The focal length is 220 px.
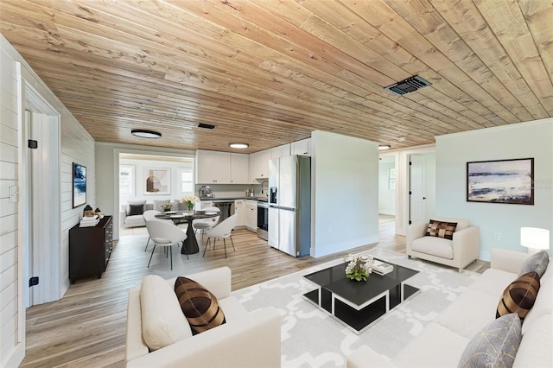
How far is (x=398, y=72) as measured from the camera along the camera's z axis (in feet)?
6.43

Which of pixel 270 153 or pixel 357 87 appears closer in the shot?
pixel 357 87

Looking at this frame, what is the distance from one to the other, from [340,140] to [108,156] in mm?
5450

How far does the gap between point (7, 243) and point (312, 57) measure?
2646 mm

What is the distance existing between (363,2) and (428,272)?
364 cm

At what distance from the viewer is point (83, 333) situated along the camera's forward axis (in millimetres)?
2037

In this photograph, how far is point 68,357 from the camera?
176 cm

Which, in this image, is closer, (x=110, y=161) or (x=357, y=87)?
(x=357, y=87)

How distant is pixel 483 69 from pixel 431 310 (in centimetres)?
240

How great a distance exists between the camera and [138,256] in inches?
164

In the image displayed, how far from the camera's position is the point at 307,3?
122 cm

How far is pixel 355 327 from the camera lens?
2072 mm

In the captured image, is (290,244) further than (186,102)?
Yes

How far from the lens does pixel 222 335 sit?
110cm

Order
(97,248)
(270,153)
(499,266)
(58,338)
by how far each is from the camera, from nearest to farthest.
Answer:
(58,338) < (499,266) < (97,248) < (270,153)

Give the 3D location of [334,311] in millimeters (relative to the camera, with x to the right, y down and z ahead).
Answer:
(617, 1348, 2316)

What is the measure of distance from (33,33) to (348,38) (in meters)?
2.11

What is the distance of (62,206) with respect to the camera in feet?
8.87

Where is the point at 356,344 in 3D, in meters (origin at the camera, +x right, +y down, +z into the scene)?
(0.69, 1.38, 1.88)

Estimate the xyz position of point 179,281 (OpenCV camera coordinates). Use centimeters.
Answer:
(-67, 67, 151)

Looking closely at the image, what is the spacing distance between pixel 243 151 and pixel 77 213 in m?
4.07

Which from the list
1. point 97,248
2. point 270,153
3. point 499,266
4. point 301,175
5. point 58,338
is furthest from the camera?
point 270,153

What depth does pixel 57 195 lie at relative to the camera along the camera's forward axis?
259 centimetres
